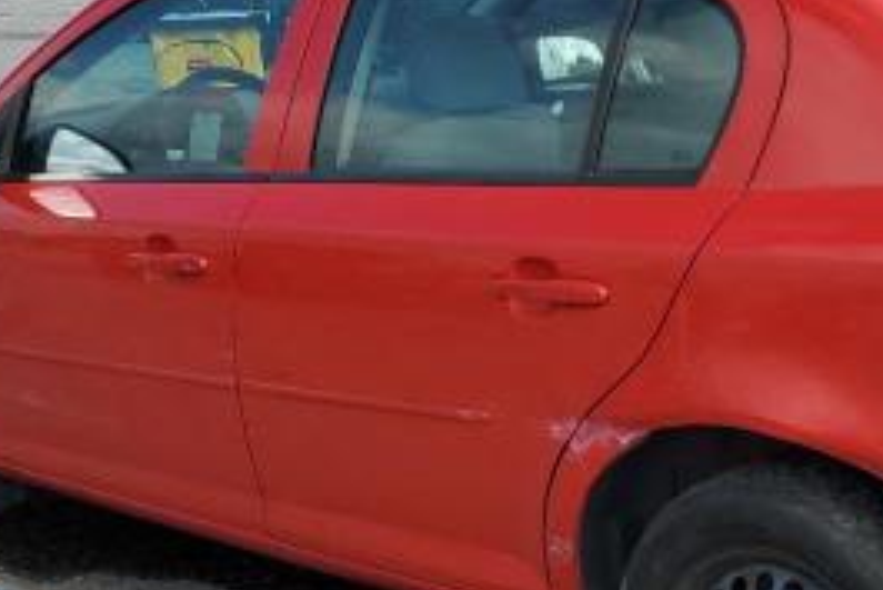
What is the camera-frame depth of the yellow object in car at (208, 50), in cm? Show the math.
Opposite edges: (149, 44), (264, 34)
Actual span across the view ≈ 24.1 cm
Apparent span = sqrt((264 - 149)^2 + (44 - 34)^2) = 115 px
Focal length ≈ 1790 px
Distance = focal length * actual span / apparent span = 1790 * 24.1 / 115 = 375.1 cm
